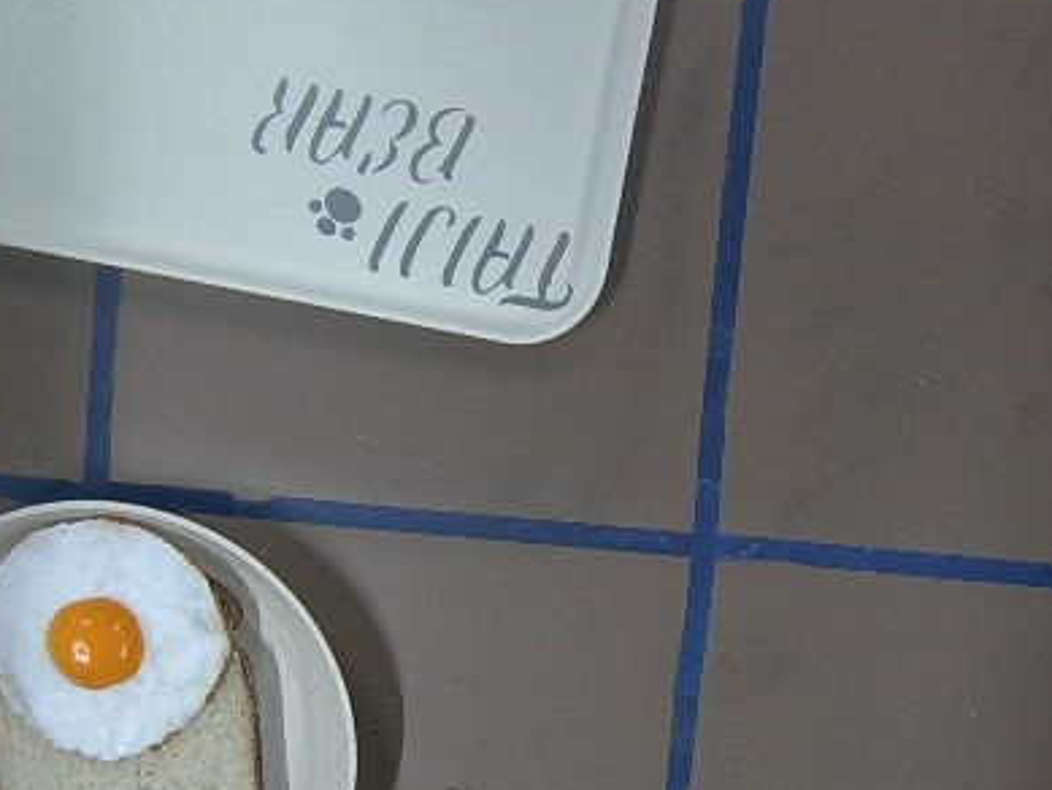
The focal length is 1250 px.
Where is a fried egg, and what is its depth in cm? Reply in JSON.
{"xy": [109, 645], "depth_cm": 47.7}
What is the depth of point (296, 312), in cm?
49.9
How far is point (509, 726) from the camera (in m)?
0.517
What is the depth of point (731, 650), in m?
0.516
